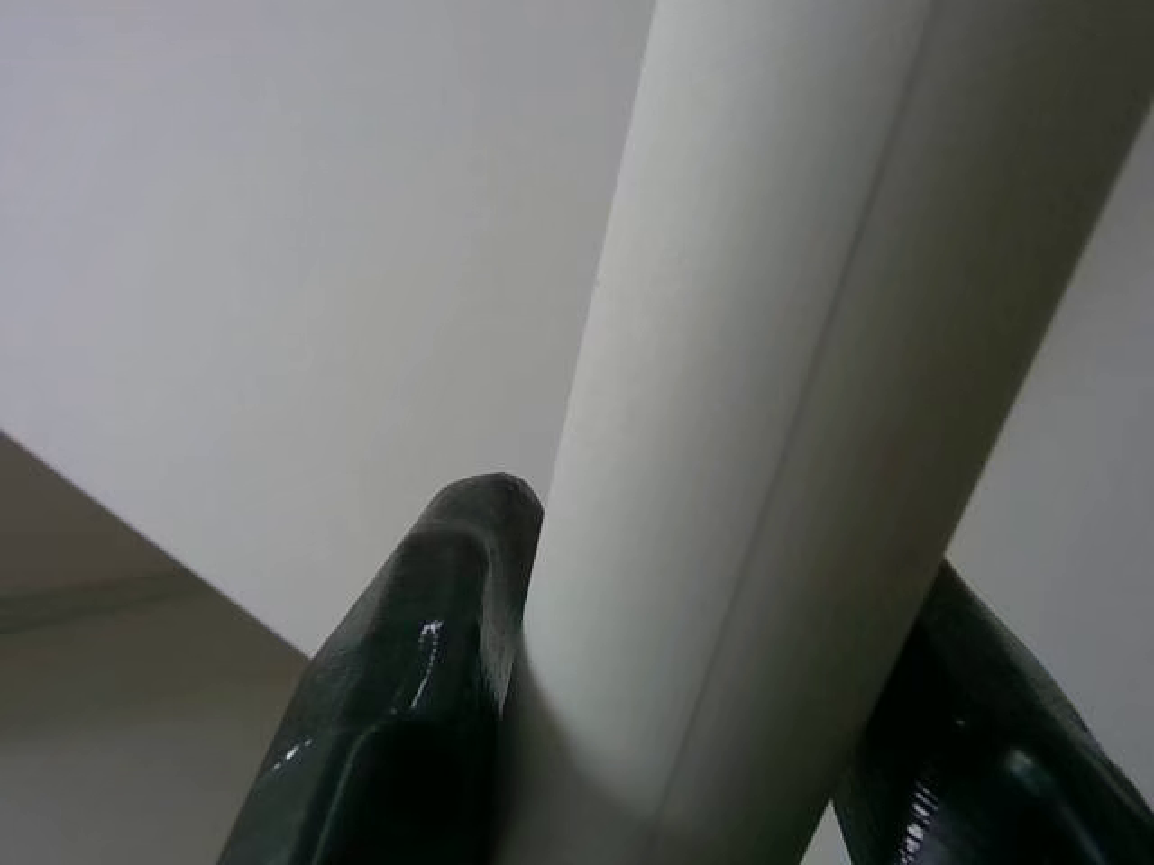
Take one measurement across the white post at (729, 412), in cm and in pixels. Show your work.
Actual size ≈ 3.4 cm
Endpoints: (575, 379), (980, 467)
Size in the image = √((980 − 575)² + (467 − 379)²) = 414 px
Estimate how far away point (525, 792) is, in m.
0.064
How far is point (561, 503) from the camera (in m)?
0.064
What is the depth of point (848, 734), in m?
0.063
